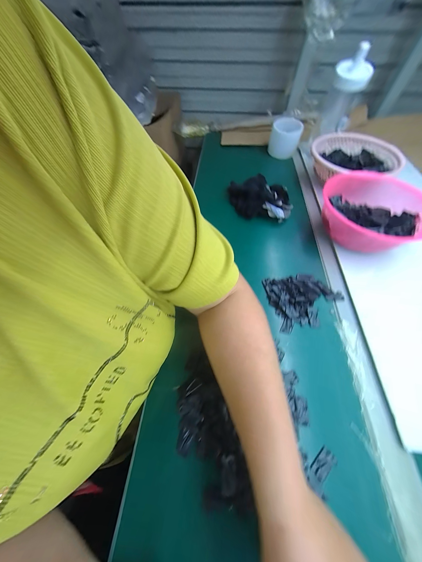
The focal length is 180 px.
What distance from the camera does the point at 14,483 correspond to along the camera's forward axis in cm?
13.6

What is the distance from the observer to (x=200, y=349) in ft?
0.96

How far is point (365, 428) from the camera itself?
0.23 m

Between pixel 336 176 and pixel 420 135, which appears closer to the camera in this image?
pixel 336 176

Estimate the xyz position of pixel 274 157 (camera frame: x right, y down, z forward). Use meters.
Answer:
(0.206, -0.401, 0.587)

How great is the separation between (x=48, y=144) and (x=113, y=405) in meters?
0.21

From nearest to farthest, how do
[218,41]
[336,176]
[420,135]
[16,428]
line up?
[16,428], [336,176], [420,135], [218,41]

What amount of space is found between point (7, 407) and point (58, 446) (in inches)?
2.08

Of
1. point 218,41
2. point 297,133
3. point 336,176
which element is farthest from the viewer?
point 218,41

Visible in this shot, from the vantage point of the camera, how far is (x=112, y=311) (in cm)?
16.0

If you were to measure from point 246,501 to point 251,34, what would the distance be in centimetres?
111.0

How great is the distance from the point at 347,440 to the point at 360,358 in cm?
11.3

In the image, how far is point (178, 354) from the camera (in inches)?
11.36

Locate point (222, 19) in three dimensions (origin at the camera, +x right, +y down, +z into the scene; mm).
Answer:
(38, -901, 623)

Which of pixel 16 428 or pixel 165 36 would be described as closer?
pixel 16 428

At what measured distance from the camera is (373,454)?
0.22 meters

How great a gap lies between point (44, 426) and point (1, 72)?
22.9 centimetres

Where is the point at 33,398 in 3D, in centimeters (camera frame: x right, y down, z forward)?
(-14.1, 9.3, 14.4)

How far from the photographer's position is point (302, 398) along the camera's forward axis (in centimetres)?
25.5

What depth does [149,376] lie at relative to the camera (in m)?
0.21

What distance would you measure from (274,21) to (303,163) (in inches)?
17.39

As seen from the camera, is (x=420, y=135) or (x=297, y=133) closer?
(x=297, y=133)

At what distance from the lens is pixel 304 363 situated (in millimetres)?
277
